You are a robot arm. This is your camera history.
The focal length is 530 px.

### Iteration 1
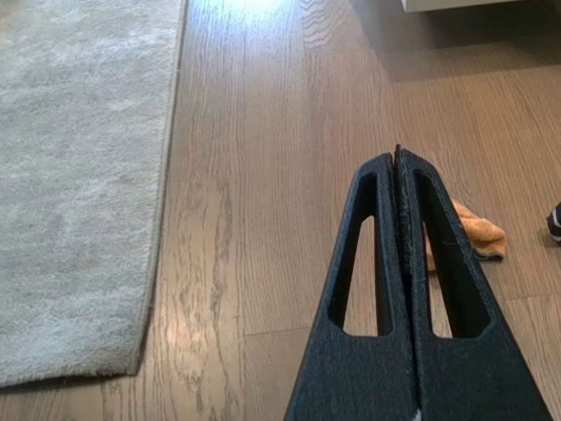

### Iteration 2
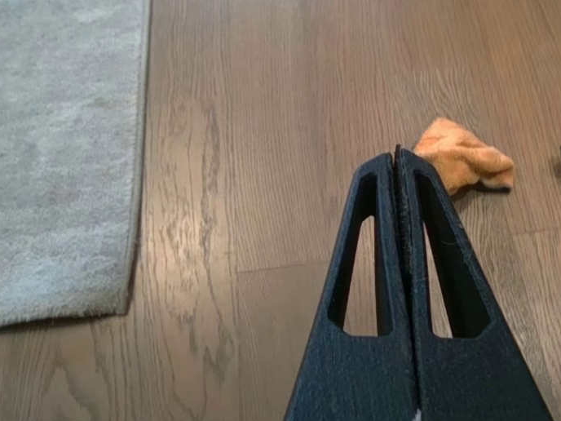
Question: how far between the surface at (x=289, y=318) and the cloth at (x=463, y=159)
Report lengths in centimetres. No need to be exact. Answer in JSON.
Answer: {"answer_cm": 31}

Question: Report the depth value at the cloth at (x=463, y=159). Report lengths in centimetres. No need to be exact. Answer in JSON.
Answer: {"answer_cm": 66}

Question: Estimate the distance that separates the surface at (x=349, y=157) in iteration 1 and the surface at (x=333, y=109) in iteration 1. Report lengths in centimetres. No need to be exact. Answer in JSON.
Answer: {"answer_cm": 12}

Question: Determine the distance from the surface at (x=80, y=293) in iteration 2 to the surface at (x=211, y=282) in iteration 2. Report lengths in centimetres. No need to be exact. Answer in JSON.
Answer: {"answer_cm": 17}

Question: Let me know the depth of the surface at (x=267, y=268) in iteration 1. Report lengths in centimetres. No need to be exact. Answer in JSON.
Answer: {"answer_cm": 83}

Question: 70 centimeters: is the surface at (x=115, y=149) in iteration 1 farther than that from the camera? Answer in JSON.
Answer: {"answer": true}

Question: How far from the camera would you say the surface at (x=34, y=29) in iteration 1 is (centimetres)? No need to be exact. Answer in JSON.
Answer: {"answer_cm": 126}

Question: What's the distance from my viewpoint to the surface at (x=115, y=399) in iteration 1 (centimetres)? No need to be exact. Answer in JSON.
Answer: {"answer_cm": 75}

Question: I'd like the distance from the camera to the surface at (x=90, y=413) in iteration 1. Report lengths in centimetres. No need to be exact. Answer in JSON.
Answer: {"answer_cm": 75}

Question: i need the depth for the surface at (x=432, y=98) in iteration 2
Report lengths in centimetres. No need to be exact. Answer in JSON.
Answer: {"answer_cm": 79}

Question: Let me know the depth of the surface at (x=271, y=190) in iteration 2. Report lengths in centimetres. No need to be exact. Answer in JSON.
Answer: {"answer_cm": 77}

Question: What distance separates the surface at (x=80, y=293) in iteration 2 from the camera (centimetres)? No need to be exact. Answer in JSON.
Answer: {"answer_cm": 74}

